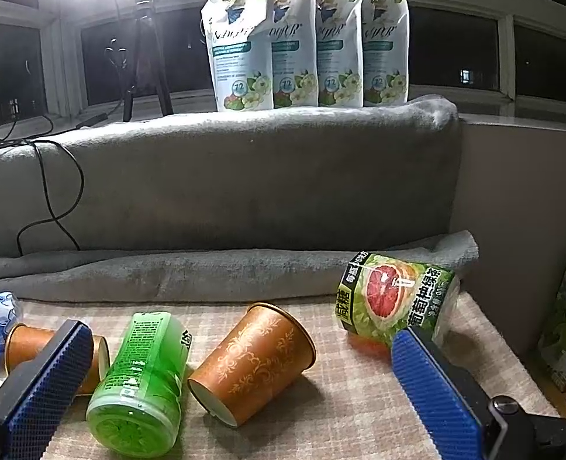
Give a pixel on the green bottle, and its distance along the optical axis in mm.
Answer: x=137, y=380, 213 mm
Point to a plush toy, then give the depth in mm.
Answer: I can't tell, because I don't see any plush toy.
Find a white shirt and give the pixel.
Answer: There isn't a white shirt in this view.
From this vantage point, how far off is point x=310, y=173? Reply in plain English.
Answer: Measured from the camera, point x=310, y=173 is 400 mm away.
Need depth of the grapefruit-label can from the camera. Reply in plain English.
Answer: As far as I can tell, the grapefruit-label can is 283 mm from the camera.
